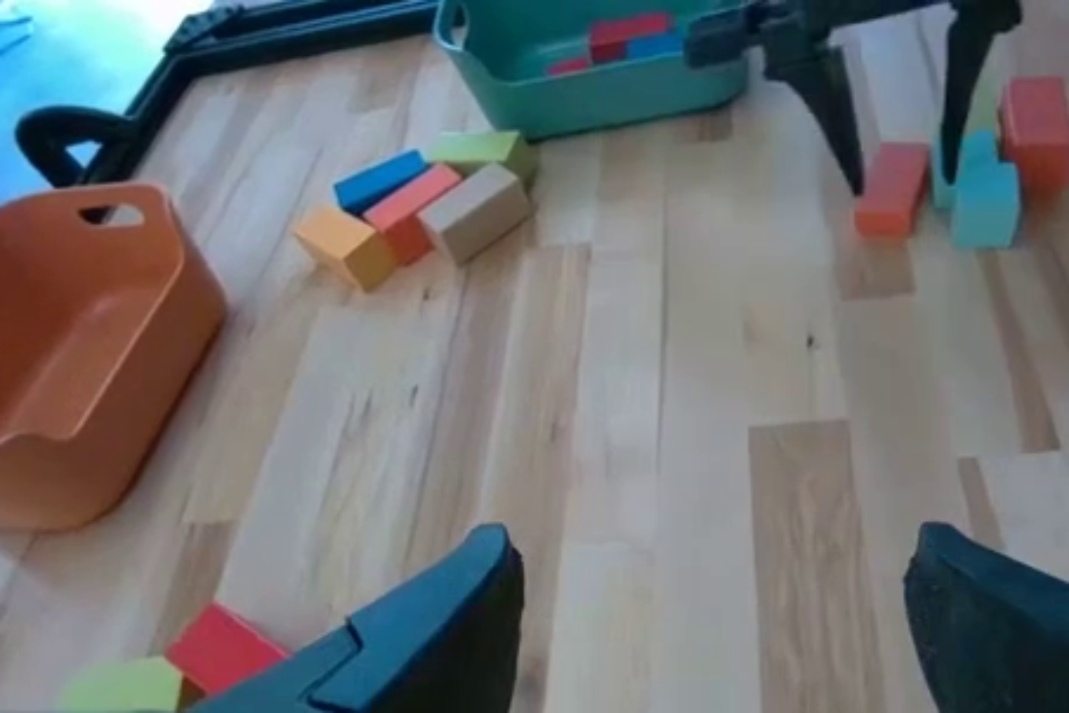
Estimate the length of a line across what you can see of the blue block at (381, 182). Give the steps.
Real size ≈ 6.1 cm
Edge pixels: (338, 204), (423, 162)
Apparent size = √((423 − 338)² + (204 − 162)²) = 95 px
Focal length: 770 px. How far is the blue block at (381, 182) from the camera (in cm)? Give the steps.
Distance from the camera = focal length × real size ÷ apparent size = 770 × 6.1 ÷ 95 = 49.4 cm
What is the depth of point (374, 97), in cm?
62.4
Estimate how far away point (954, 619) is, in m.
0.091
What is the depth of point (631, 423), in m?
0.385
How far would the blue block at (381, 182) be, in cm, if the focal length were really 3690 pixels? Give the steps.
Distance from the camera = focal length × real size ÷ apparent size = 3690 × 6.1 ÷ 95 = 236.9 cm
